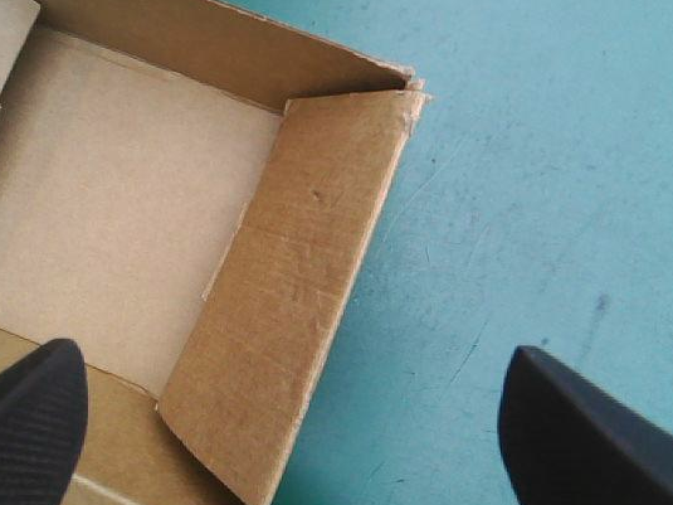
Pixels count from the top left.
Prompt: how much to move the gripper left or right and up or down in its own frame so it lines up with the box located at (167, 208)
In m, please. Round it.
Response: left: 0.07 / down: 0.05

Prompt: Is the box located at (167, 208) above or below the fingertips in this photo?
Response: above

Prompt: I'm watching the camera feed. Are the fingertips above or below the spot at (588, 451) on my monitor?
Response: above

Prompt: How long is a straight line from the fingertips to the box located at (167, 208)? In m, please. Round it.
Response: 0.26

